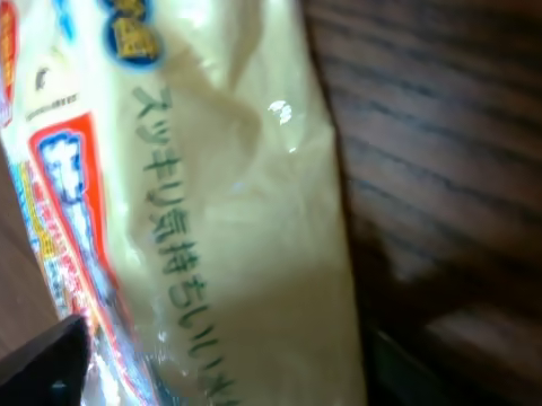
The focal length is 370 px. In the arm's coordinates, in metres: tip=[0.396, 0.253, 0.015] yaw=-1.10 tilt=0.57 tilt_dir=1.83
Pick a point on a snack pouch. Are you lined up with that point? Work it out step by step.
Snack pouch: at (165, 128)
Spot straight below the gripper: (220, 335)
Error right in the picture ~ -0.005 m
Error up in the picture ~ 0.054 m
Picture right, in the arm's axes = (cos(yaw), sin(yaw)) = (cos(-1.10), sin(-1.10)) = (0.454, -0.891)
Picture up, in the arm's axes = (-sin(yaw), cos(yaw)) = (0.891, 0.454)
Move = error right * picture right + error up * picture up = -0.005 * (0.454, -0.891) + 0.054 * (0.891, 0.454) = (0.046, 0.029) m
Target = tip + move = (0.396, 0.253) + (0.046, 0.029) = (0.442, 0.282) m
Length of the move = sqrt(0.046**2 + 0.029**2) = 0.054 m
Lined up (within 0.02 m)? 0.054 >= 0.02, so no
